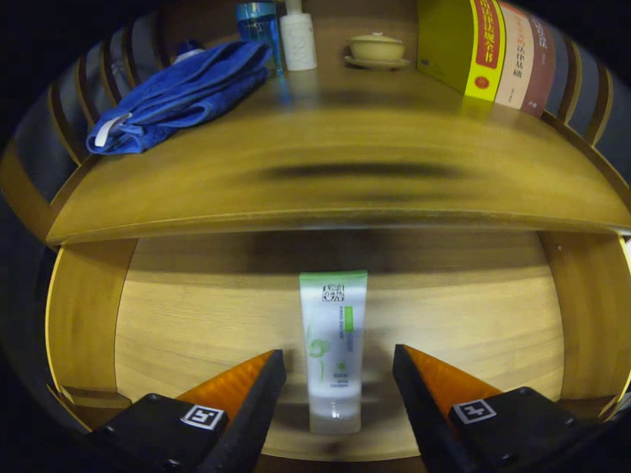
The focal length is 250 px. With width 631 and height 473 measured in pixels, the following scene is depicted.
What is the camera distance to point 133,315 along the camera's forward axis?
189 millimetres

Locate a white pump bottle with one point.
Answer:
(298,35)

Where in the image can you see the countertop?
(339,189)

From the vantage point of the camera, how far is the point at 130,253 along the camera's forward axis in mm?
237

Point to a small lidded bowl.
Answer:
[375, 49]

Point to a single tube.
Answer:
[334, 350]

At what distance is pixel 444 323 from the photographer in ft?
0.517

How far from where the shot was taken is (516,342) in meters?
0.134

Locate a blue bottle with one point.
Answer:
(260, 28)

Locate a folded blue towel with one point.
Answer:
(180, 95)

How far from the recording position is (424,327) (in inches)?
6.25

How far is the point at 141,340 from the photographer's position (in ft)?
0.568

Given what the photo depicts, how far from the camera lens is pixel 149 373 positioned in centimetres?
15.3
